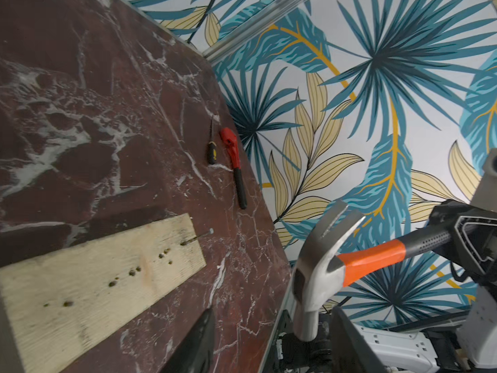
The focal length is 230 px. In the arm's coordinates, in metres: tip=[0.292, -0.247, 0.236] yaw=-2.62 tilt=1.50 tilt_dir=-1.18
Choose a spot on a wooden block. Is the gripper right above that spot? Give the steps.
Wooden block: pixel (53, 303)
Going straight down, the gripper lands: below the image
Error right in the image: about -0.016 m
Error up in the image: about 0.044 m
Image right, in the arm's axes = (cos(yaw), sin(yaw)) = (cos(-2.62), sin(-2.62)) = (-0.867, -0.498)
Image up, in the arm's axes = (-sin(yaw), cos(yaw)) = (0.498, -0.867)
Move = error right * image right + error up * image up = -0.016 * (-0.867, -0.498) + 0.044 * (0.498, -0.867) = (0.036, -0.030) m
Target = tip + move = (0.292, -0.247) + (0.036, -0.030) = (0.328, -0.277) m
Length of the move = sqrt(0.036^2 + (-0.030)^2) = 0.047 m
Lined up (within 0.02 m)? 0.047 >= 0.02, so no
